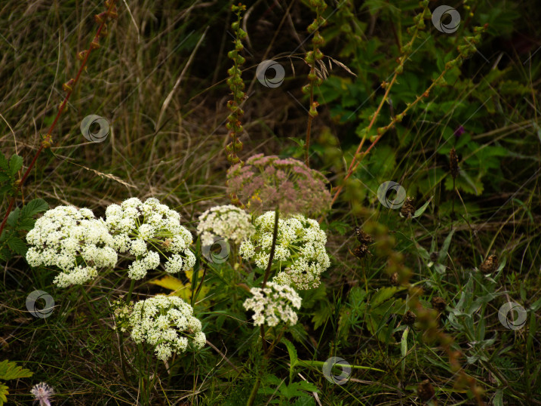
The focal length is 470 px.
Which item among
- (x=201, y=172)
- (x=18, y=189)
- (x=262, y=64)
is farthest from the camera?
(x=201, y=172)

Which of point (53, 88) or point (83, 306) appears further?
point (53, 88)

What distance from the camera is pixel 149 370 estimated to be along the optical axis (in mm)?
2421

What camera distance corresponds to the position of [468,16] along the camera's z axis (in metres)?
3.97

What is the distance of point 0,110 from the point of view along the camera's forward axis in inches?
142

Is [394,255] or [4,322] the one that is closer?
[394,255]

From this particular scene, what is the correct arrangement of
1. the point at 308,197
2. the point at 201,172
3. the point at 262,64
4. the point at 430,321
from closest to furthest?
the point at 430,321 → the point at 308,197 → the point at 262,64 → the point at 201,172

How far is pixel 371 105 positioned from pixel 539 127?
4.14ft

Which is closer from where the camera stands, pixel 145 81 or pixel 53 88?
pixel 53 88

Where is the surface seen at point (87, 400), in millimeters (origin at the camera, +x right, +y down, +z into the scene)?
(-915, 989, 2349)

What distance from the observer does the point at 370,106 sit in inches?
155

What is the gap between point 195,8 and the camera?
5.01 m

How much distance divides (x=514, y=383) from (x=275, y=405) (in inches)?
48.1

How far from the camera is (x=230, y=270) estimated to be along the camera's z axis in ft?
8.75

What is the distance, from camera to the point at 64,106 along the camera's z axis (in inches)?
86.1

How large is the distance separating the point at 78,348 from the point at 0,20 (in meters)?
3.05

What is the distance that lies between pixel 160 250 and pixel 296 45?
11.4 ft

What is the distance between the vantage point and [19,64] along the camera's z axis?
13.0ft

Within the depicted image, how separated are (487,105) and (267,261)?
8.71ft

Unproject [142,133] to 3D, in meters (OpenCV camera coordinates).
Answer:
(-1.14, -0.61, 4.17)

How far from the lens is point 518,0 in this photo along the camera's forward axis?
501 centimetres

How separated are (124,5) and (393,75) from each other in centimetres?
252

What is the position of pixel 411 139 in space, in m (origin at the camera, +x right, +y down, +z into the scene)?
(1.12, -0.50, 3.78)
